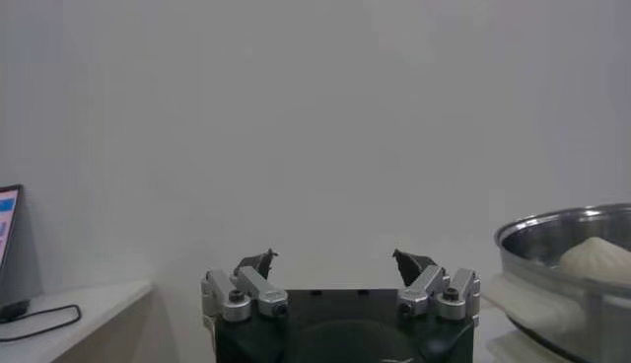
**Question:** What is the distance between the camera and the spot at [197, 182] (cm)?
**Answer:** About 63.9 centimetres.

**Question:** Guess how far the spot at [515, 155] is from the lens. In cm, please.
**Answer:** About 60.4 centimetres.

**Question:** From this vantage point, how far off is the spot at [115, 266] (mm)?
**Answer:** About 673 millimetres.

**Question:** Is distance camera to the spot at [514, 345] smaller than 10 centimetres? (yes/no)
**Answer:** No.

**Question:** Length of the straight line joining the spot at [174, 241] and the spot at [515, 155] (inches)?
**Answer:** About 27.0 inches.

